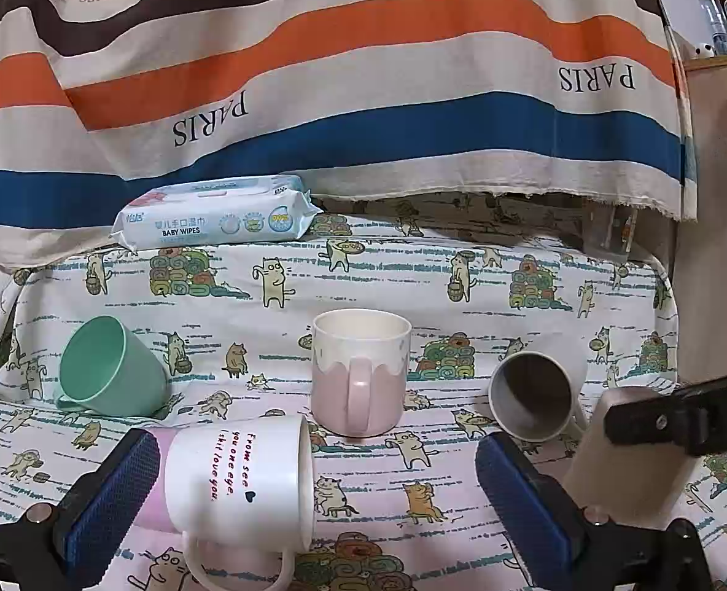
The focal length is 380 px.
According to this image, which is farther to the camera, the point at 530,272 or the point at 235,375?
the point at 530,272

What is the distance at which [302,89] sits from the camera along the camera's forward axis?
0.38m

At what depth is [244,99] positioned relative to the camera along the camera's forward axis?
1.277ft

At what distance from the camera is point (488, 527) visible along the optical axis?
7.92 inches

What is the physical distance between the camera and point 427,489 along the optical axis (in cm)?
24.1

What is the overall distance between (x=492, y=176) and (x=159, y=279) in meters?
0.36

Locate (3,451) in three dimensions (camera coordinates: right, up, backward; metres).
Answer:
(-0.312, -0.133, -0.196)

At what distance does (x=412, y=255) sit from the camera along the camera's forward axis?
389mm

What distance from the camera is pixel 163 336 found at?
1.177ft

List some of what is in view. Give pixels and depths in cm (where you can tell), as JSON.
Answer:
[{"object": "green cup", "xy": [111, 367]}, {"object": "striped cloth", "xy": [317, 66], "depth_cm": 37.3}, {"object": "pink-and-white mug", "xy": [358, 378], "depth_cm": 27.4}, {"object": "grey mug", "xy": [531, 397], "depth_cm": 35.5}]

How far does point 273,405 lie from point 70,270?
0.27m

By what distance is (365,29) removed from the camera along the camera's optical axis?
1.163 ft

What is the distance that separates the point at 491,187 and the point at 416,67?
15.9cm

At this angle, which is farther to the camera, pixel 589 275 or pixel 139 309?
pixel 589 275

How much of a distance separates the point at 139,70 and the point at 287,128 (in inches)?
7.55

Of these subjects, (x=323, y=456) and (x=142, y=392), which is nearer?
(x=323, y=456)

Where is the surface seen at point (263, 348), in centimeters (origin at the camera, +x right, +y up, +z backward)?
(-10.4, -5.5, -38.0)

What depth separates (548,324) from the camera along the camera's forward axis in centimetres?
43.3
